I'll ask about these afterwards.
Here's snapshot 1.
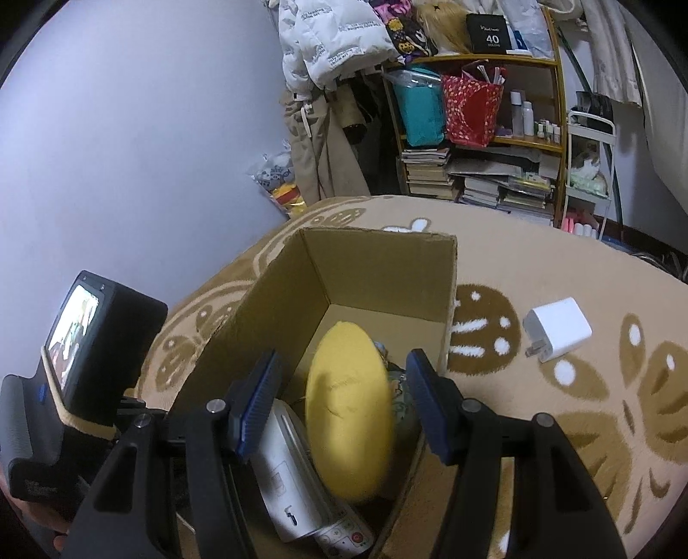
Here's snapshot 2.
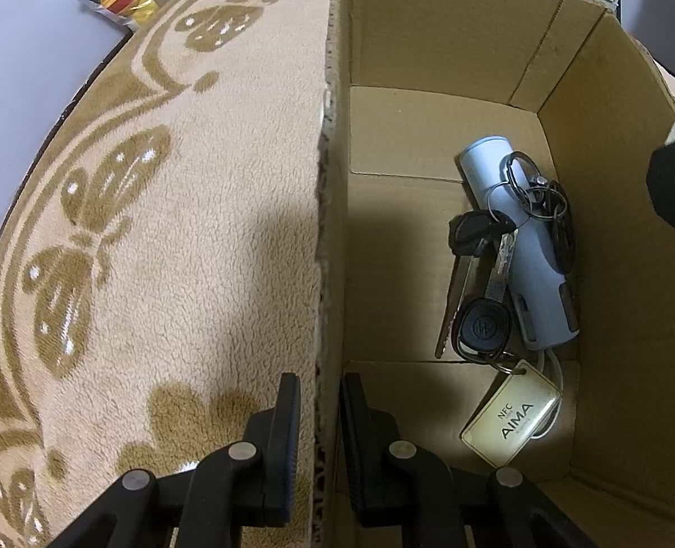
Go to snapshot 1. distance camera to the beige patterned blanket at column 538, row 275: 264 mm
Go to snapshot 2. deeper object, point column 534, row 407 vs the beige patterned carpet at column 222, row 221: the beige patterned carpet at column 222, row 221
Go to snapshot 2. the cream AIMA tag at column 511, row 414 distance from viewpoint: 143 mm
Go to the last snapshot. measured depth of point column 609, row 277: 139 mm
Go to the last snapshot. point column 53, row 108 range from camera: 693 mm
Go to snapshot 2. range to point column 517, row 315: 157 mm
